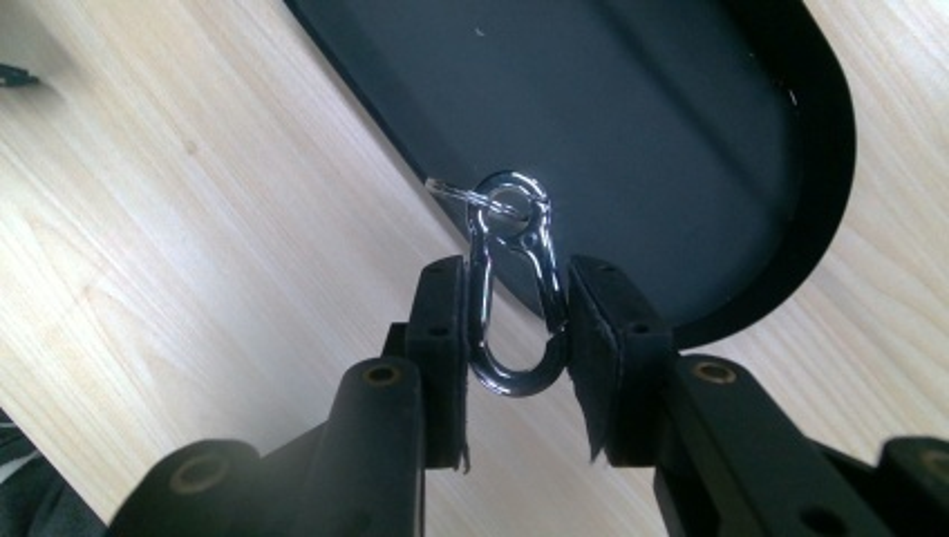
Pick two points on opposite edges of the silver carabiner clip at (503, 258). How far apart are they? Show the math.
Actual size ~ 5.3 cm
Endpoints: (485, 180), (535, 392)
Size in the image = sqrt((535 - 485)**2 + (392 - 180)**2) = 218 px
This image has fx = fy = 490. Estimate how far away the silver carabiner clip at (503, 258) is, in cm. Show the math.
Depth = focal length * actual size / size in the image = 490 * 5.3 / 218 = 11.9 cm
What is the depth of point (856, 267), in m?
0.218
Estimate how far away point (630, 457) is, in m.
0.080
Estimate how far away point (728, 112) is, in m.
0.212
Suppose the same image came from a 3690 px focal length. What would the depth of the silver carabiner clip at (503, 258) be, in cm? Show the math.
Depth = focal length * actual size / size in the image = 3690 * 5.3 / 218 = 89.7 cm
